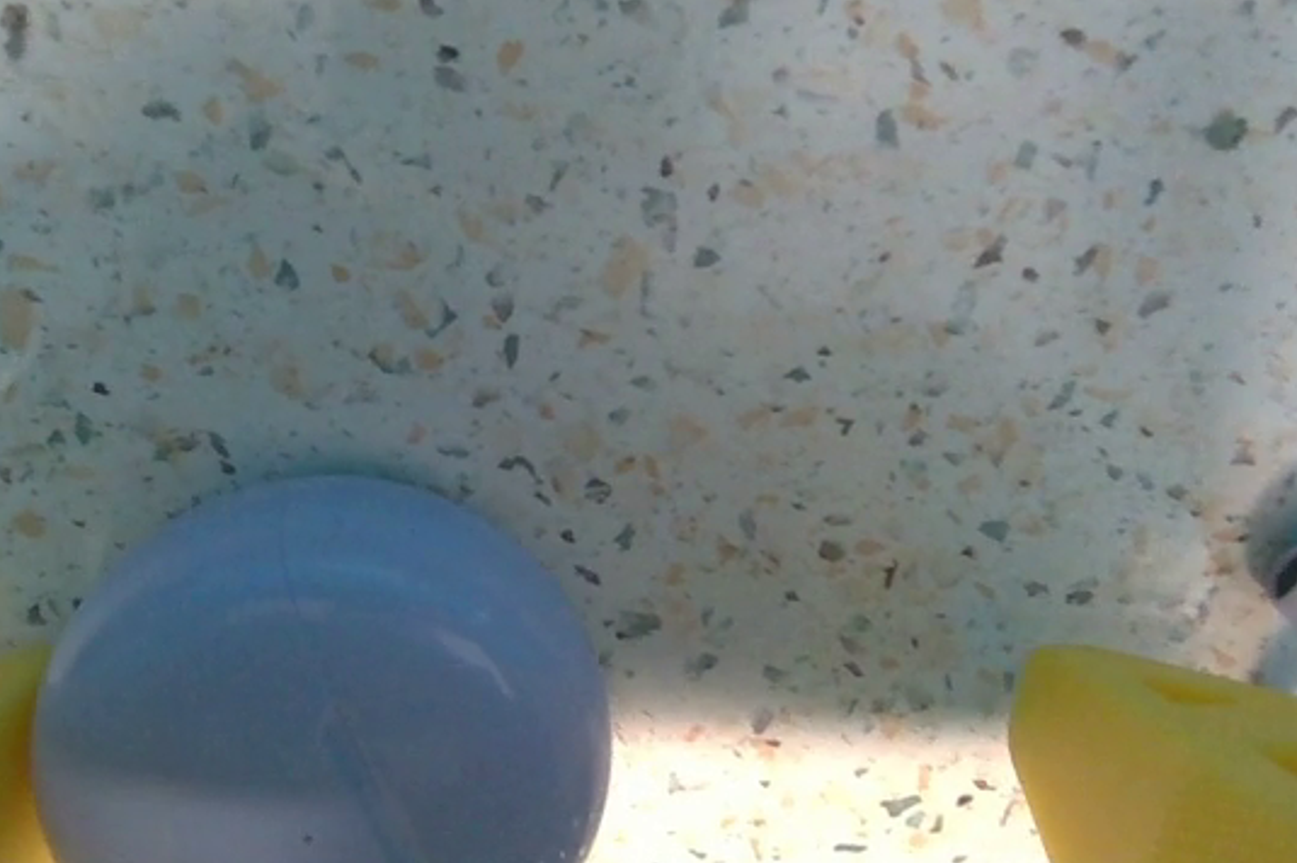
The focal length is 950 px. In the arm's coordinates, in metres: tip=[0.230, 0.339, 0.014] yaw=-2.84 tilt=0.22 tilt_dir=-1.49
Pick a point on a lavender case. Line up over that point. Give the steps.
Lavender case: pixel (323, 699)
Where the gripper would land: (558, 696)
Offset right in the image ≈ -0.020 m
Offset up in the image ≈ 0.008 m
Image right, in the arm's axes = (cos(yaw), sin(yaw)) = (cos(-2.84), sin(-2.84)) = (-0.955, -0.297)
Image up, in the arm's axes = (-sin(yaw), cos(yaw)) = (0.297, -0.955)
Move = offset right · image right + offset up · image up = -0.020 · (-0.955, -0.297) + 0.008 · (0.297, -0.955) = (0.021, -0.002) m
Target = tip + move = (0.230, 0.339) + (0.021, -0.002) = (0.251, 0.337) m
Length of the move = √(0.021² + (-0.002)²) = 0.021 m
Already lined up (within 0.02 m)? 0.021 ≥ 0.02, so no
